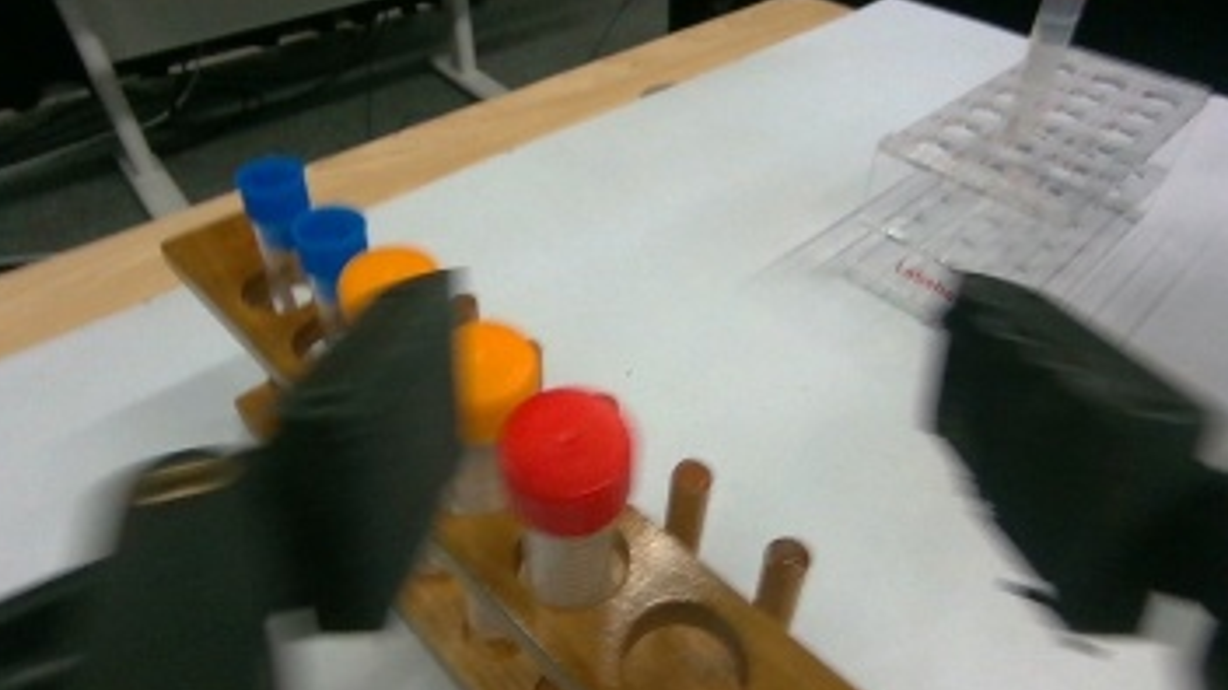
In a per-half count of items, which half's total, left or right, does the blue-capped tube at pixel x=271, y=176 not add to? right
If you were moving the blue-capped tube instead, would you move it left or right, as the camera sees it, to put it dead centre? right
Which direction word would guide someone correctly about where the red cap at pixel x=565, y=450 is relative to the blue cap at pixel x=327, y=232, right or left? right
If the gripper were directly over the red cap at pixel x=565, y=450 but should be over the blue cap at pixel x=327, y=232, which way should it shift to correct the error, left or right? left
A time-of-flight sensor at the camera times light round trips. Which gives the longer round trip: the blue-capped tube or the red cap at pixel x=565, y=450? the blue-capped tube
